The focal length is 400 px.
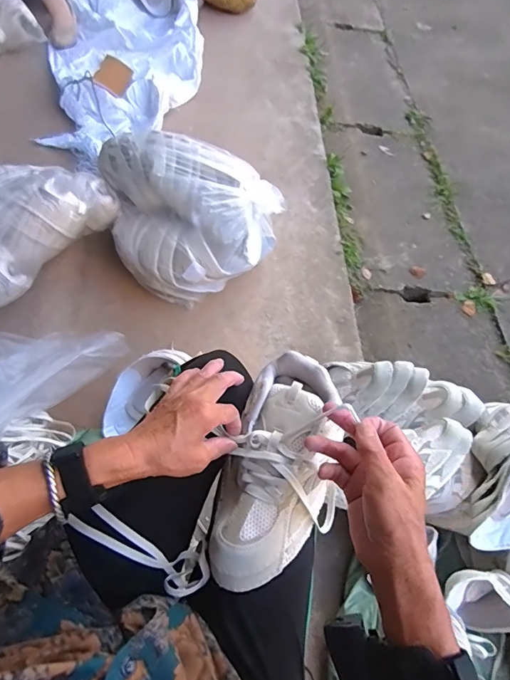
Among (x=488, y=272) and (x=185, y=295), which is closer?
(x=185, y=295)

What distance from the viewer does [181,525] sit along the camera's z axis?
1.506ft

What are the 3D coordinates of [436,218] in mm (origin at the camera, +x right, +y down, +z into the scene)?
(557, -373, 1301)

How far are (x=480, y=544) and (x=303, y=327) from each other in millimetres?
548

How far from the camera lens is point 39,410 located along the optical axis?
73.6 centimetres

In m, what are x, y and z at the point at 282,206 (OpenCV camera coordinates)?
(0.060, -0.306, 0.948)

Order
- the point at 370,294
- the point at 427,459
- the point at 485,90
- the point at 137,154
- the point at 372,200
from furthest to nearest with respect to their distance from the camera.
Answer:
1. the point at 485,90
2. the point at 372,200
3. the point at 370,294
4. the point at 137,154
5. the point at 427,459

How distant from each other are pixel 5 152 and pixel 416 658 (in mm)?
1542

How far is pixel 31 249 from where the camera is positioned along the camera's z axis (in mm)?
805

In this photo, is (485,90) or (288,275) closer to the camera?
(288,275)

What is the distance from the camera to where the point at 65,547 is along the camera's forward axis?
36.4 centimetres

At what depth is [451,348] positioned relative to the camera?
1.061 meters

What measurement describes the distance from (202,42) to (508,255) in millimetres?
1276

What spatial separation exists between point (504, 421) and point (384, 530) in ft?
2.226

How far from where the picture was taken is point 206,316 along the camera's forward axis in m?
0.988

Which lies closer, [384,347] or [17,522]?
[17,522]

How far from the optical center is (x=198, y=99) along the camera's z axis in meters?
1.398

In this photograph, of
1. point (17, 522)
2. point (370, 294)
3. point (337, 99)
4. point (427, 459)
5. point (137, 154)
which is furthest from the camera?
point (337, 99)

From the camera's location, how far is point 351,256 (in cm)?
114.1

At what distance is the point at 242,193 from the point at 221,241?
12.7cm

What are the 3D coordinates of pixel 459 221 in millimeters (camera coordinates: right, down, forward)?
(627, -364, 1298)

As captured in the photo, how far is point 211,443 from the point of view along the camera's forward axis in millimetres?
367

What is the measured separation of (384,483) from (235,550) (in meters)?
0.160
